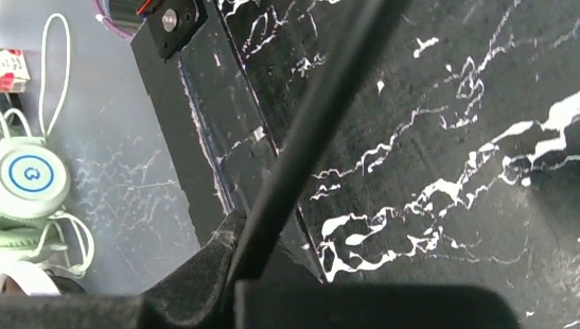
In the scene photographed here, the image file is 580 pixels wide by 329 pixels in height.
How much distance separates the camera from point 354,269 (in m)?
0.305

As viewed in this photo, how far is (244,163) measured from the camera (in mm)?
371

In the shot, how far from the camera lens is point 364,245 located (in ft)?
0.981

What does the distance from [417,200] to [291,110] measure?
0.366 ft

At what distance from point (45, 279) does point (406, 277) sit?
0.434 metres

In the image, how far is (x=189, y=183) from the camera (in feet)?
1.376

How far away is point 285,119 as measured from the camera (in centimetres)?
33.7

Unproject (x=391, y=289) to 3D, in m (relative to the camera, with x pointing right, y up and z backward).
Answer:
(0.007, -0.009, -0.034)

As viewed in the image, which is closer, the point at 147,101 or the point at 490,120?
the point at 490,120

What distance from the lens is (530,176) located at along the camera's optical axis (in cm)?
23.2

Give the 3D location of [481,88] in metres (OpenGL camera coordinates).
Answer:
(0.100, 0.040, -0.244)

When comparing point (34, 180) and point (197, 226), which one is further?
point (34, 180)

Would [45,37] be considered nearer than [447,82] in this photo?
No

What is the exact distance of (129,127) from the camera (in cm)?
48.7

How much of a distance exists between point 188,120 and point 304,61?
0.143 m

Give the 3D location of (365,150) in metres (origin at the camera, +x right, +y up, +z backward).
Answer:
(0.047, 0.009, -0.294)

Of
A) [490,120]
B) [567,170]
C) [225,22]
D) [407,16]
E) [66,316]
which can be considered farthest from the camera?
[225,22]

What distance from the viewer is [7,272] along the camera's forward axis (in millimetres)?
527

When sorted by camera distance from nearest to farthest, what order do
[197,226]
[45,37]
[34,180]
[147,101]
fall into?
[197,226], [147,101], [34,180], [45,37]

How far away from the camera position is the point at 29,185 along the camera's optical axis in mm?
554

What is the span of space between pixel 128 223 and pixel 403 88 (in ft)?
1.157

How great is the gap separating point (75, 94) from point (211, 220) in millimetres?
298

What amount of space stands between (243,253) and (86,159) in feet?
1.737
